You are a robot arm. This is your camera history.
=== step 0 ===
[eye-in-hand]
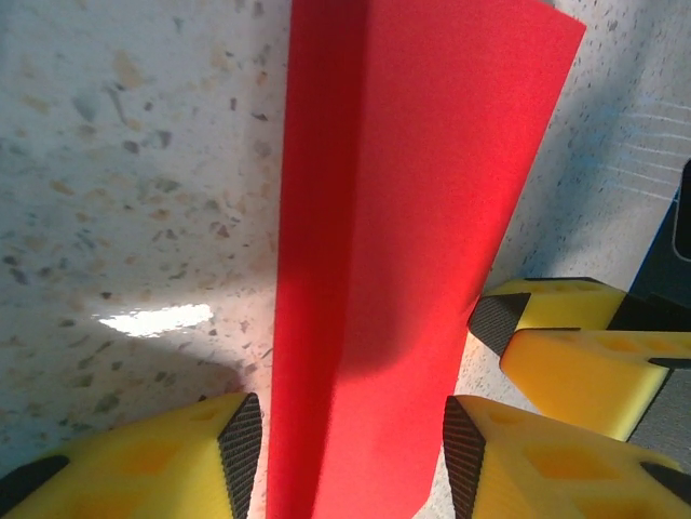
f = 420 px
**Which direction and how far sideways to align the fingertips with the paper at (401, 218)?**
1.1 cm to the right, approximately.

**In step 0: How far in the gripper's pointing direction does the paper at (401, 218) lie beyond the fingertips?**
It's 2.6 cm.

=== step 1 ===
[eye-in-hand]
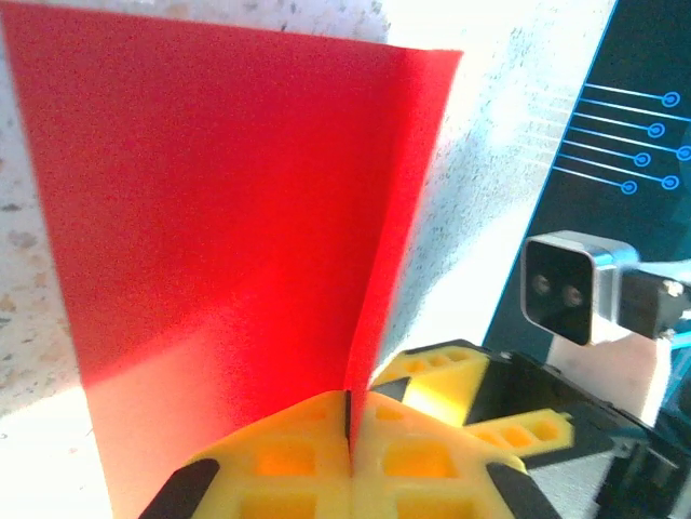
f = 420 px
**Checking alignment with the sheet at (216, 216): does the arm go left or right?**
Easy: left.

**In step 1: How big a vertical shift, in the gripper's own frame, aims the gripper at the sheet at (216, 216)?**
Go 4.0 cm up.

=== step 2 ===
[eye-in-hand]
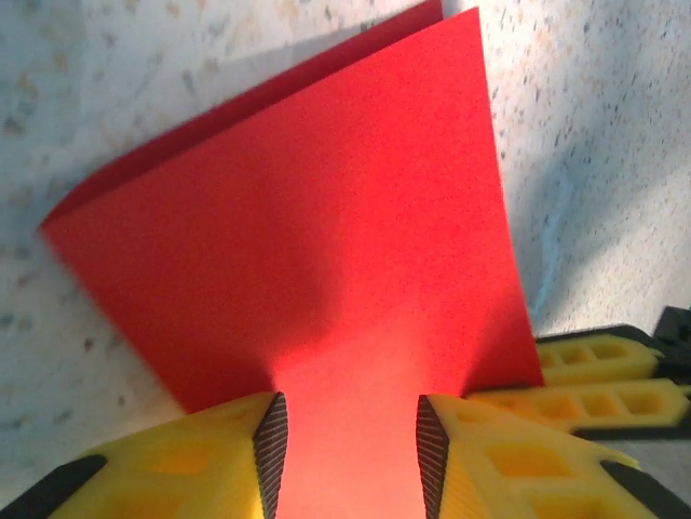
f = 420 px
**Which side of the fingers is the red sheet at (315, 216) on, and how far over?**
From here, 0.8 cm to the left.

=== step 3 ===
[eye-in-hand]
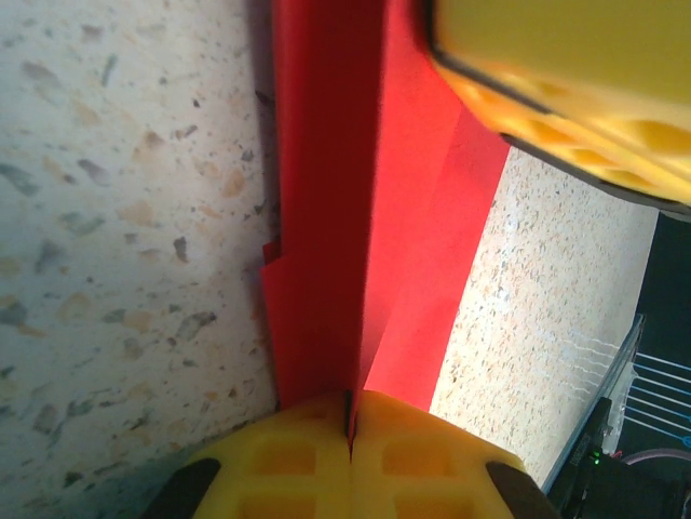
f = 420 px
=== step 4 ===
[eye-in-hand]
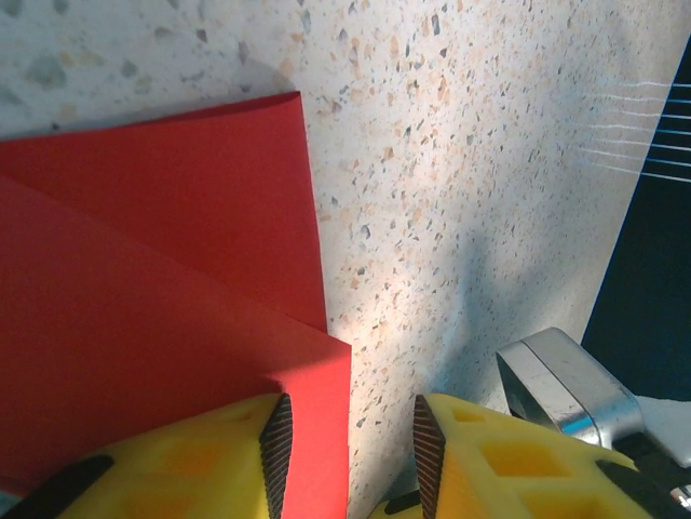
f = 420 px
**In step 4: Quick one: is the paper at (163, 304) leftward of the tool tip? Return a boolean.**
True

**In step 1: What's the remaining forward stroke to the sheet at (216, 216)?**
1.7 cm more.

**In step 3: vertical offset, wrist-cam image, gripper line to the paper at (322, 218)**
About 4.7 cm up.

